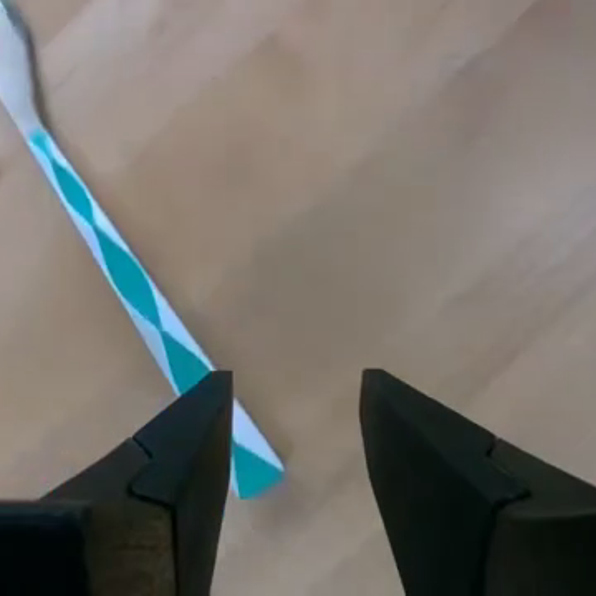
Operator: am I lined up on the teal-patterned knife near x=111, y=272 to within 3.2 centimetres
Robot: no
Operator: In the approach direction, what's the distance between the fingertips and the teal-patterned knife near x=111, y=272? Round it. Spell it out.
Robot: five centimetres
